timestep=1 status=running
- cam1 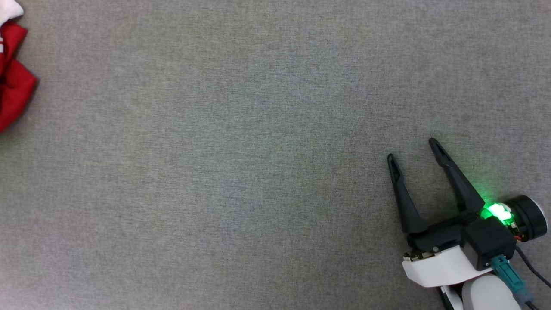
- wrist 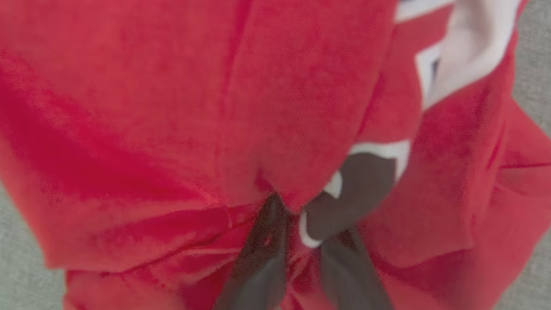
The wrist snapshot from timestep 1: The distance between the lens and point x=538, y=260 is 111 mm.
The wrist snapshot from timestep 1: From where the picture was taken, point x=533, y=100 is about 113 mm away.
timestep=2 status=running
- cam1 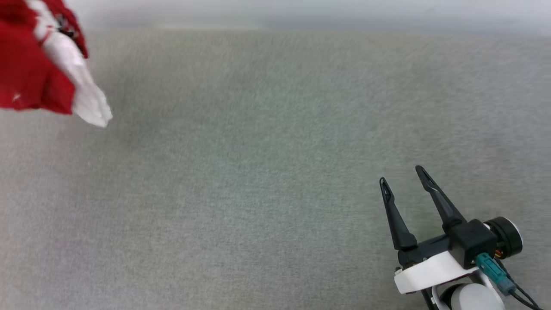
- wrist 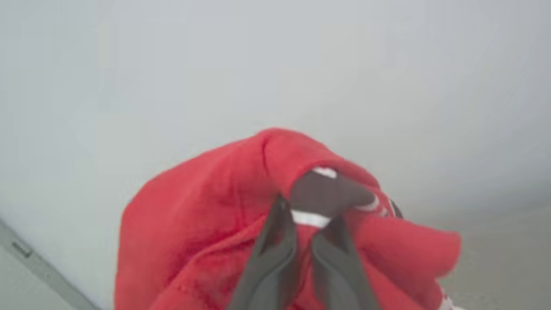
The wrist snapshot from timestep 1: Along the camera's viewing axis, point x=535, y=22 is 115 mm out.
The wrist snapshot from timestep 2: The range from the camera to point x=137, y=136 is 543 mm.
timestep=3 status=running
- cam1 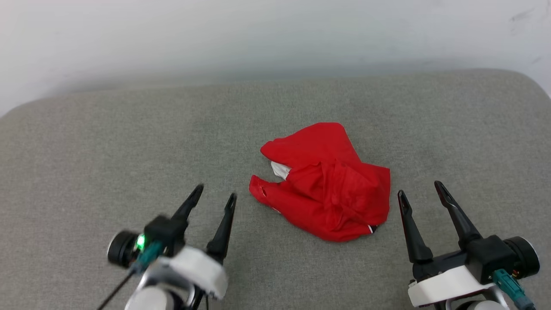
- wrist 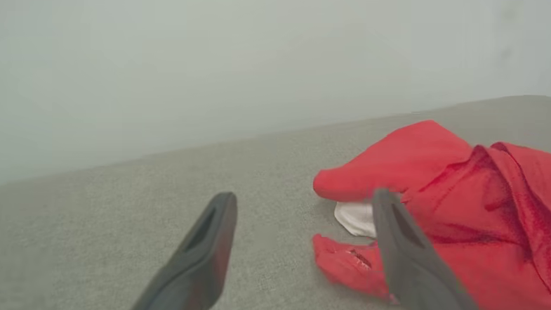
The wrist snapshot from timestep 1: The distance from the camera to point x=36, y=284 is 148 mm.
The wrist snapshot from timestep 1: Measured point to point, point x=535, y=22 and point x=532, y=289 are 98 mm apart.
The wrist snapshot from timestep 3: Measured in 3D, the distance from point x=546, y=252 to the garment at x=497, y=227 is 30 mm.
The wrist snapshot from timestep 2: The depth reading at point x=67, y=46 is 476 mm.
